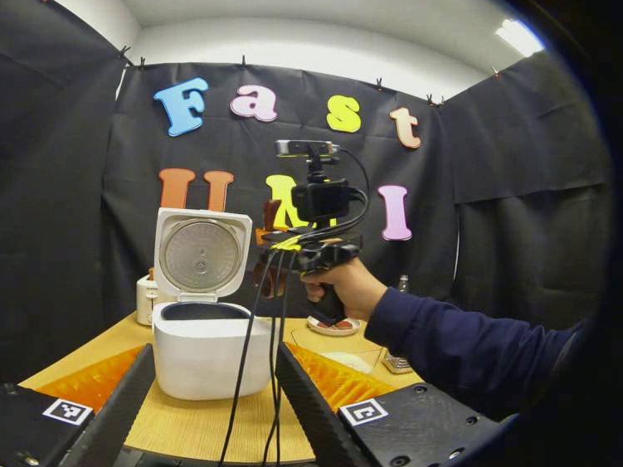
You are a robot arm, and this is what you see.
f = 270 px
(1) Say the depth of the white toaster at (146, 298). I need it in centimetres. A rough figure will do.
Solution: Close to 61 centimetres.
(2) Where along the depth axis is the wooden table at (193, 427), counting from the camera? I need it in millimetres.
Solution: 269 millimetres.
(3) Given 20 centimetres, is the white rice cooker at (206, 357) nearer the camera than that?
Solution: Nope.
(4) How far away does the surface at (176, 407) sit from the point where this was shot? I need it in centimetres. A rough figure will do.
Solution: The surface at (176, 407) sits about 31 centimetres away.
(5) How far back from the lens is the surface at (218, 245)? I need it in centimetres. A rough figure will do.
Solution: The surface at (218, 245) sits about 58 centimetres away.
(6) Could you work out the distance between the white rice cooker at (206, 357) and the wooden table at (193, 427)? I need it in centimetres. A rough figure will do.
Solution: Straight line: 14 centimetres.
